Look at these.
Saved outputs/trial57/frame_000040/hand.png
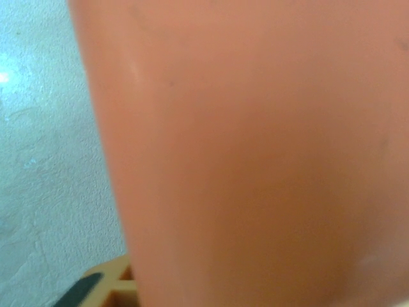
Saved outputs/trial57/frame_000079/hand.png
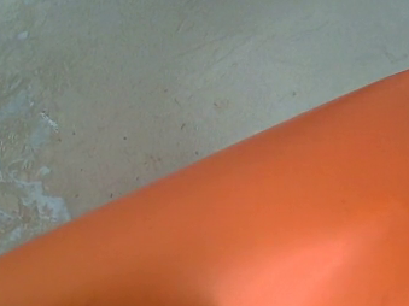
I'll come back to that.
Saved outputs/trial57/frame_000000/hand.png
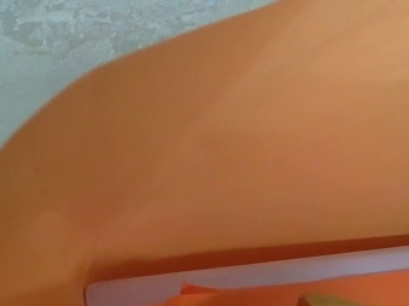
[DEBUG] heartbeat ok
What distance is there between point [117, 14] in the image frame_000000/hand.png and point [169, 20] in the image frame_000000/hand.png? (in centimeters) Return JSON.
{"estimate_cm": 4.0}

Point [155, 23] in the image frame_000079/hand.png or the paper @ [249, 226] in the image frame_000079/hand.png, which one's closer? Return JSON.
{"estimate": "paper @ [249, 226] in the image frame_000079/hand.png"}

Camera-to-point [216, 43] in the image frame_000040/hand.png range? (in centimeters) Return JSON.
{"estimate_cm": 11.2}

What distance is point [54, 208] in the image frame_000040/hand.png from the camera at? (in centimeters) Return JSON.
{"estimate_cm": 10.4}

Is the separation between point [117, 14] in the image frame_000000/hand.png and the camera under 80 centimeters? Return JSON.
{"estimate": true}

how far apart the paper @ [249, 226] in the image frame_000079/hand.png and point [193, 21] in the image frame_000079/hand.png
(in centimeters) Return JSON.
{"estimate_cm": 21.8}

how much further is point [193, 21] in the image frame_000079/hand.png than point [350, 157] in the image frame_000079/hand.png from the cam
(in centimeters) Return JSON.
{"estimate_cm": 17.8}

